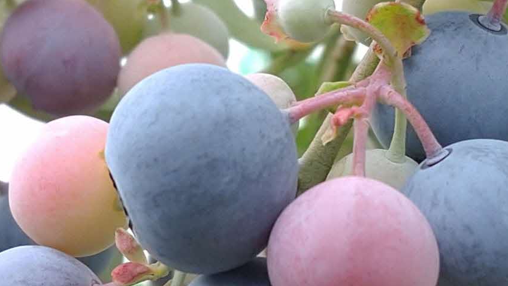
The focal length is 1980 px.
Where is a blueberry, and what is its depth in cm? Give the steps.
Location: (200, 166)
Edges: (177, 69), (224, 268)
Size in the image = sqrt((224 - 177)^2 + (268 - 69)^2) = 204 px
True size: about 1.6 cm
Distance = focal length * true size / size in the image = 1980 * 1.6 / 204 = 15.5 cm
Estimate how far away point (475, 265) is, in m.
0.162
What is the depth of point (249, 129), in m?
0.158
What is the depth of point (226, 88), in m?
0.159
